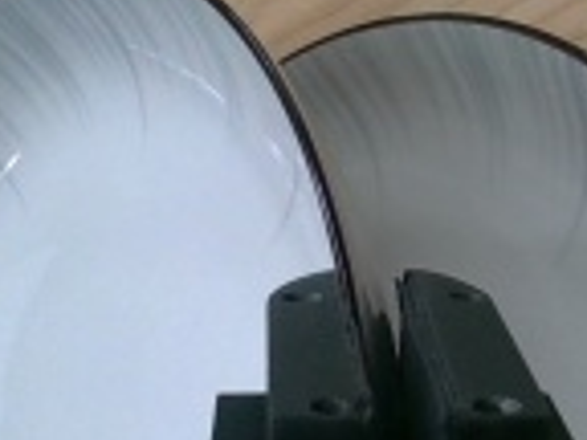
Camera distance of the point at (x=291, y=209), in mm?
Depth: 133 mm.
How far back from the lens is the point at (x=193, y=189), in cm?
Around 16 cm.
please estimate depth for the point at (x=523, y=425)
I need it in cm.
I'd estimate 7 cm.
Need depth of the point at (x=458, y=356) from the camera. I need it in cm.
It's about 8 cm away.
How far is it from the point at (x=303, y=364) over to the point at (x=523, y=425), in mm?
It comes to 21 mm.
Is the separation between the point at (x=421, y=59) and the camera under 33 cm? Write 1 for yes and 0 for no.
1
